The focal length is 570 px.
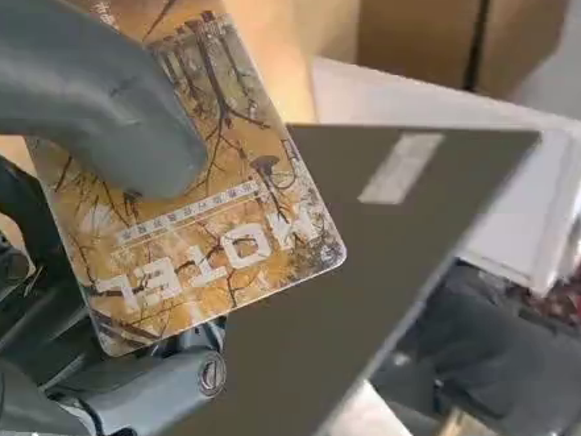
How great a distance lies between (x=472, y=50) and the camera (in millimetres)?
550

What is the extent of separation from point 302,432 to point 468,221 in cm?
13.8

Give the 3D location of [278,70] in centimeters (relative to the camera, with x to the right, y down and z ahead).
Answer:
(-1.4, -13.3, 52.9)

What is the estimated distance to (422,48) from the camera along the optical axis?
57.2cm

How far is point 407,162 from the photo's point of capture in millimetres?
372

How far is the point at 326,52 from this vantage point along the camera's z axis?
1.891 ft

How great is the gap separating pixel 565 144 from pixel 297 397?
0.270 metres

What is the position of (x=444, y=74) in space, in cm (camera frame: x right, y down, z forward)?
(13.9, -13.3, 57.3)

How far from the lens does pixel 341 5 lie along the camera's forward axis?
570 mm

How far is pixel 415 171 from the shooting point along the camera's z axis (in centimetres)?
36.1

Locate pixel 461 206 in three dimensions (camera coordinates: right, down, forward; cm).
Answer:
(8.8, -0.6, 32.4)

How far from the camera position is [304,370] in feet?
0.951

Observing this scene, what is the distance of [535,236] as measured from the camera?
502 mm

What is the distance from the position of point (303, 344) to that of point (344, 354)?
0.082 feet

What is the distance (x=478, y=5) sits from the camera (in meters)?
0.518
